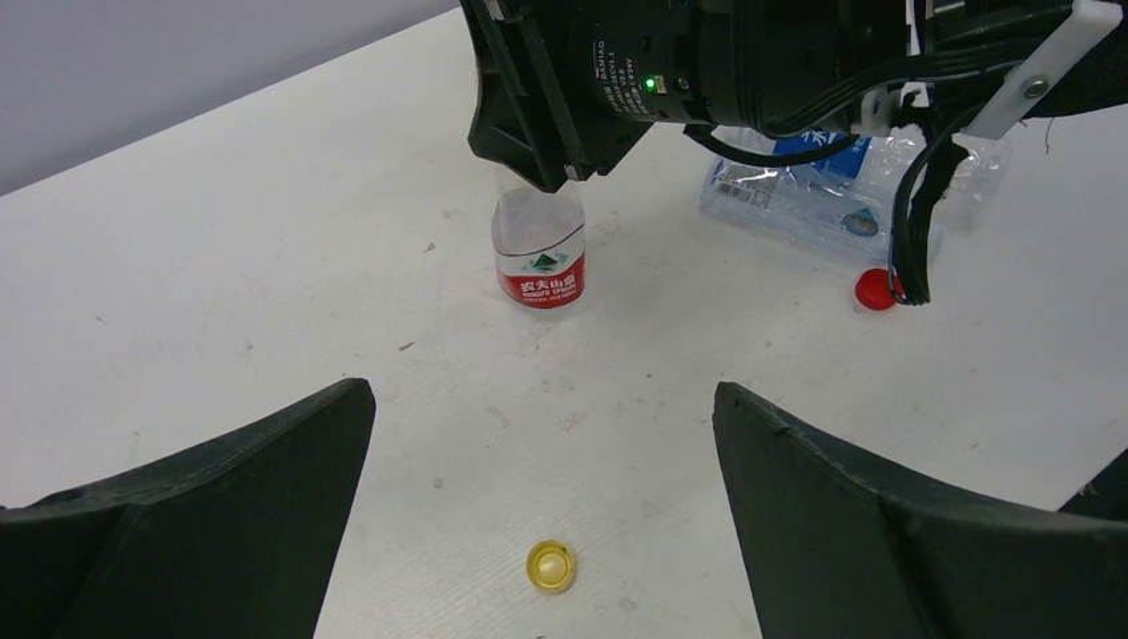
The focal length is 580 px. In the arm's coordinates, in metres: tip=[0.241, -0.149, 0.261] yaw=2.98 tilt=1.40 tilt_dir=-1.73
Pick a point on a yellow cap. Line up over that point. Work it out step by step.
Yellow cap: pixel (550, 566)
Spot straight below the gripper: (562, 546)
Error right in the picture ~ -0.008 m
Error up in the picture ~ -0.011 m
Picture right, in the arm's axes = (cos(yaw), sin(yaw)) = (cos(2.98), sin(2.98)) = (-0.987, 0.161)
Picture up, in the arm's axes = (-sin(yaw), cos(yaw)) = (-0.161, -0.987)
Move = error right * picture right + error up * picture up = -0.008 * (-0.987, 0.161) + (-0.011) * (-0.161, -0.987) = (0.010, 0.010) m
New position = tip + move = (0.241, -0.149) + (0.010, 0.010) = (0.251, -0.139) m
Distance to move = sqrt(0.010**2 + 0.010**2) = 0.014 m
Lined up before the move (within 0.02 m)? 0.014 < 0.02, so yes
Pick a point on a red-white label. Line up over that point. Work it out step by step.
Red-white label: pixel (538, 276)
Spot straight below the gripper: (562, 546)
Error right in the picture ~ -0.017 m
Error up in the picture ~ 0.168 m
Picture right, in the arm's axes = (cos(yaw), sin(yaw)) = (cos(2.98), sin(2.98)) = (-0.987, 0.161)
Picture up, in the arm's axes = (-sin(yaw), cos(yaw)) = (-0.161, -0.987)
Move = error right * picture right + error up * picture up = -0.017 * (-0.987, 0.161) + 0.168 * (-0.161, -0.987) = (-0.010, -0.169) m
New position = tip + move = (0.241, -0.149) + (-0.010, -0.169) = (0.231, -0.318) m
Distance to move = sqrt((-0.010)**2 + (-0.169)**2) = 0.169 m
Lined up before the move (within 0.02 m)? 0.169 >= 0.02, so no
